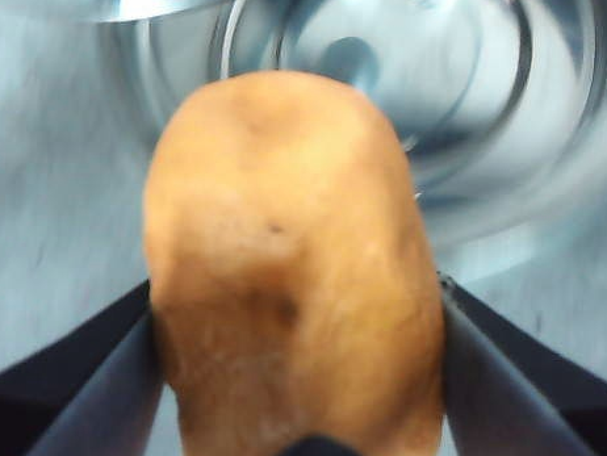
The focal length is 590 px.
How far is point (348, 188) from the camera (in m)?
0.095
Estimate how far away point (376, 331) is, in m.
0.093
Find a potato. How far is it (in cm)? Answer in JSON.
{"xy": [294, 291], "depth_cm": 8.8}
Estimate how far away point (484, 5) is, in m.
0.330
